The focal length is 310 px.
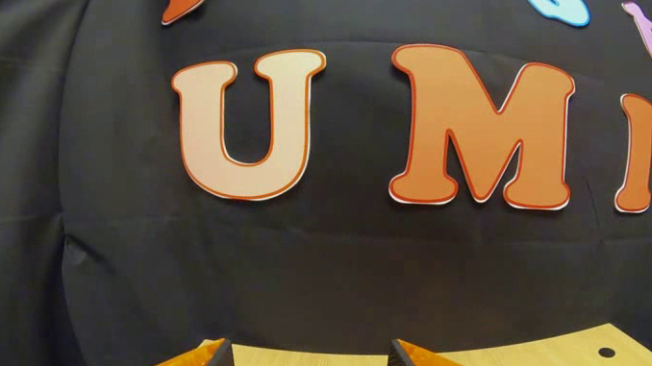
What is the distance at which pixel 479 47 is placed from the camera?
0.488 metres

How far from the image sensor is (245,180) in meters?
0.634

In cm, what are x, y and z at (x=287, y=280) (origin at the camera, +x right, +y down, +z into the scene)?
(-8.5, 24.2, 64.2)

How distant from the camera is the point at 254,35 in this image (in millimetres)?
575

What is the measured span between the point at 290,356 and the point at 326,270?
282 mm

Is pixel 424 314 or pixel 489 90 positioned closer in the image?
pixel 489 90

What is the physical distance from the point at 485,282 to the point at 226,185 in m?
0.608

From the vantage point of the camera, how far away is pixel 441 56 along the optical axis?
50.1cm

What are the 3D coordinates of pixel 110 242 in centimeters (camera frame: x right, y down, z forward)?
(-52.5, 15.2, 60.2)

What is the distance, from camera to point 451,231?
1.823 feet

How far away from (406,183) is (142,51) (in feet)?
2.444

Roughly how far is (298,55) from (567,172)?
600mm

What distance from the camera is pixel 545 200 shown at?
50.3 centimetres

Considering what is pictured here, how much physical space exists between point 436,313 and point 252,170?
532 millimetres

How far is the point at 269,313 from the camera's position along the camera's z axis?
26.14 inches

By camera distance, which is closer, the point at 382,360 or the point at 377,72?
the point at 377,72

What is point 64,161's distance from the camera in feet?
1.831

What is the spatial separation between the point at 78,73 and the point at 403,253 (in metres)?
0.930

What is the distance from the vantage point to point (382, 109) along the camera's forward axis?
545 millimetres

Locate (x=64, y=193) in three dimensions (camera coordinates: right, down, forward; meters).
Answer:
(-0.641, 0.008, 0.559)
